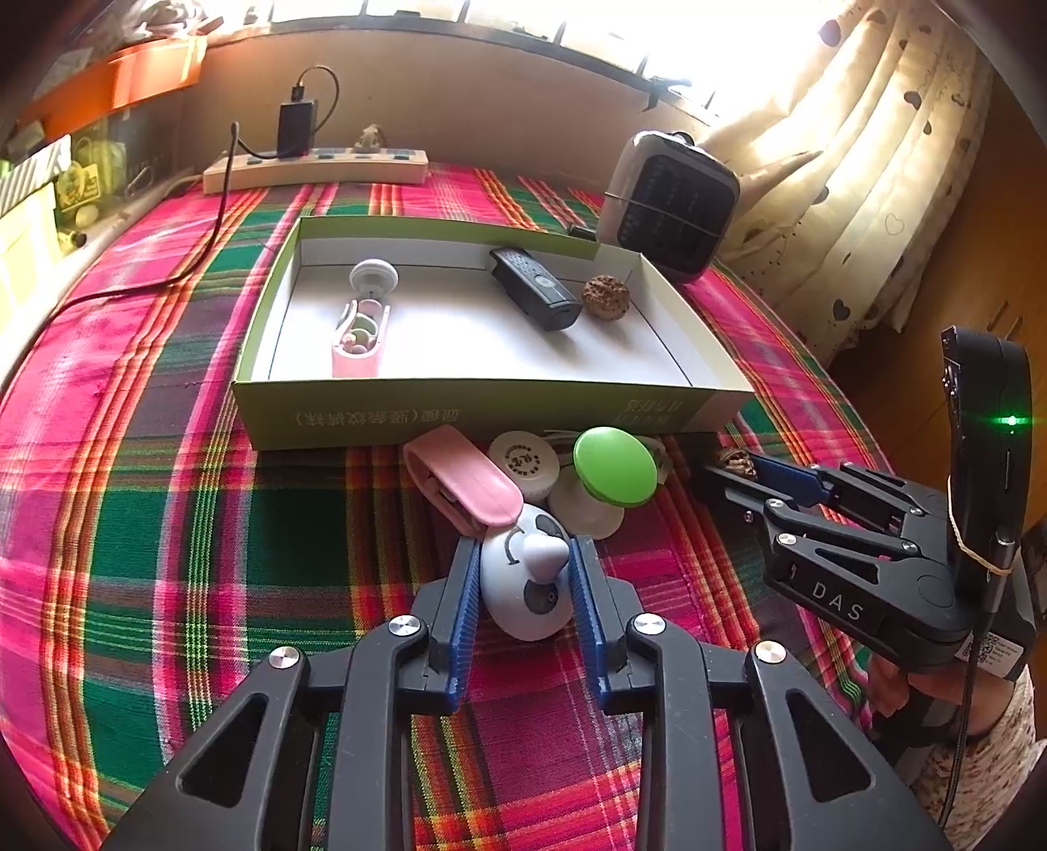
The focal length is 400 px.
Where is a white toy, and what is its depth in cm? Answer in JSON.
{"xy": [527, 589], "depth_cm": 11.0}
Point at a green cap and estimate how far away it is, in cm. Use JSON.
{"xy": [615, 465], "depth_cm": 13.8}
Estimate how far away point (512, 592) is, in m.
0.109
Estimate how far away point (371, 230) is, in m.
0.204
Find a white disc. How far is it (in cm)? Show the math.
Location: (523, 458)
Edges: (503, 432), (551, 487)
Size in the image = √((551 − 503)² + (487 − 432)²) = 73 px
True size ≈ 2.6 cm
Distance = focal length × true size / size in the image = 400 × 2.6 / 73 = 14.2 cm
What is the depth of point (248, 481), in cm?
12.3
